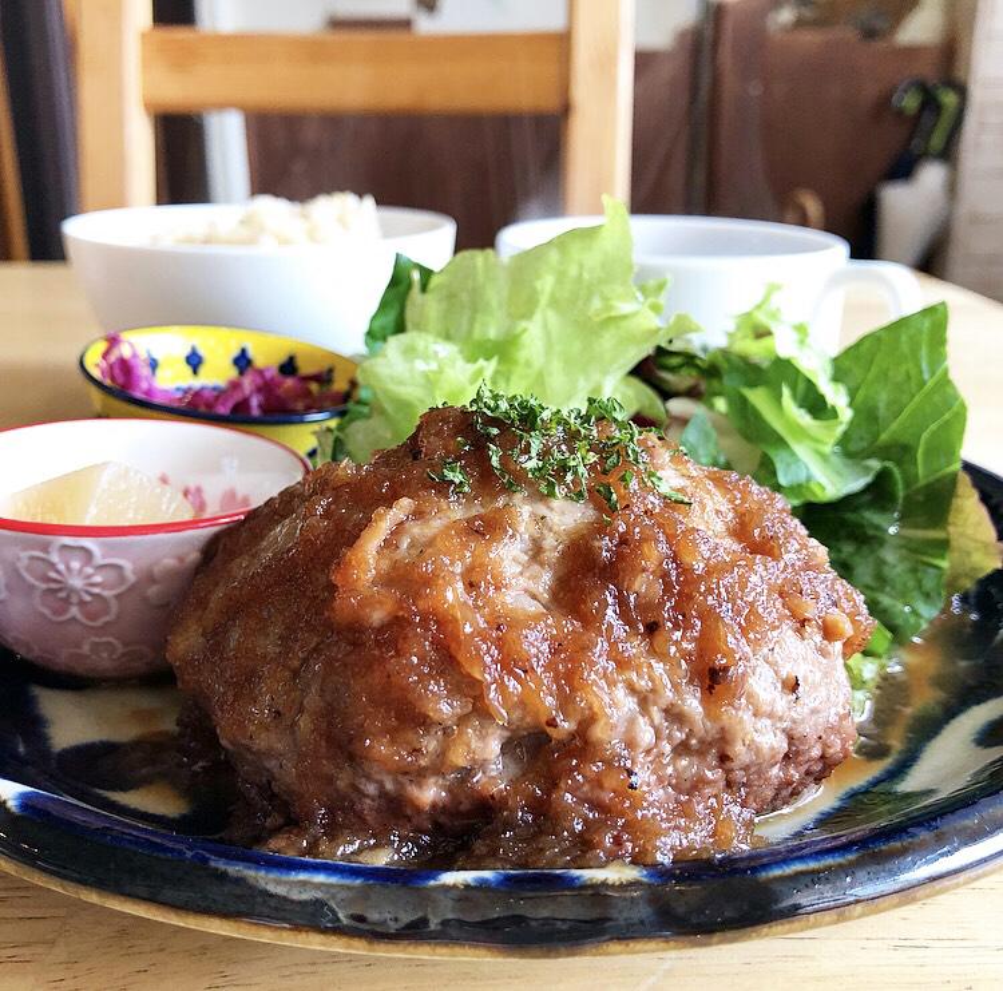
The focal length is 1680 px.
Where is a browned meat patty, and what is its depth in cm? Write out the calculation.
Location: (522, 661)
Endpoints: (169, 655), (843, 666)
Size in pixels = sqrt((843 - 169)**2 + (666 - 655)**2) = 674 px
True size ~ 12.7 cm
Distance from the camera = focal length * true size / size in pixels = 1680 * 12.7 / 674 = 31.7 cm
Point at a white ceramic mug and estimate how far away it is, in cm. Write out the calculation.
Location: (744, 270)
Endpoints: (503, 230), (920, 298)
Size in pixels = sqrt((920 - 503)**2 + (298 - 230)**2) = 423 px
True size ~ 12.4 cm
Distance from the camera = focal length * true size / size in pixels = 1680 * 12.4 / 423 = 49.2 cm
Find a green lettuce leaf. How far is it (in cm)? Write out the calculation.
Location: (514, 333)
Endpoints: (359, 379), (661, 288)
Size in pixels = sqrt((661 - 359)**2 + (379 - 288)**2) = 315 px
True size ~ 8.0 cm
Distance from the camera = focal length * true size / size in pixels = 1680 * 8.0 / 315 = 42.7 cm
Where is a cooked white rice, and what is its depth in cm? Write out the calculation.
Location: (285, 222)
Endpoints: (157, 238), (373, 214)
Size in pixels = sqrt((373 - 157)**2 + (238 - 214)**2) = 217 px
True size ~ 6.9 cm
Distance from the camera = focal length * true size / size in pixels = 1680 * 6.9 / 217 = 53.4 cm
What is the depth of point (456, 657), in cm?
30.8
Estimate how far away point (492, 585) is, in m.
0.32
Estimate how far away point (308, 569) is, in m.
0.33
